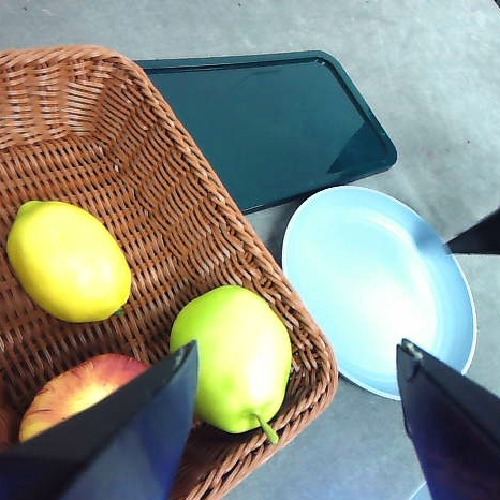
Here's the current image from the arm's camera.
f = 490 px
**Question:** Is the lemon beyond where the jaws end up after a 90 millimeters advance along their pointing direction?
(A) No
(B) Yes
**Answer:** (B)

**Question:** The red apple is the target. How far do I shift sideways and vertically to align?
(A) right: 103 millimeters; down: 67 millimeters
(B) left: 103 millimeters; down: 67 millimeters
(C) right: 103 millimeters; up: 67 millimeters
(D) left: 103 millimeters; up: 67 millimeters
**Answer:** (B)

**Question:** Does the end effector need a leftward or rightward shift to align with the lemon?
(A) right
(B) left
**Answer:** (B)

